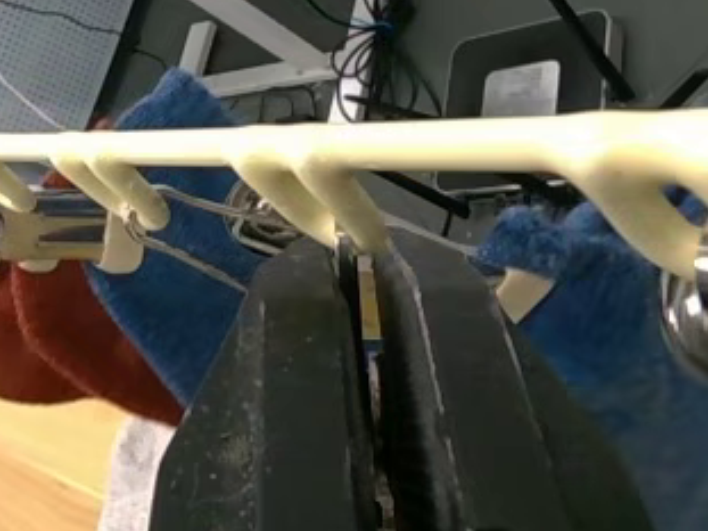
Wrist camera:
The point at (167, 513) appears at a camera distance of 2.6 inches.
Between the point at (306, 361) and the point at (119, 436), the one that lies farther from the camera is the point at (119, 436).
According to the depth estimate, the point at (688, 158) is 2.8 inches from the camera.
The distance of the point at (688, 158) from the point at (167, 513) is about 1.9 inches.
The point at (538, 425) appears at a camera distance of 2.7 inches.
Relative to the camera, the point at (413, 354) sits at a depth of 3.0 inches.
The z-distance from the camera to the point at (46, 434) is 23.5 inches.
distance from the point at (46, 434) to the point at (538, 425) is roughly 22.8 inches
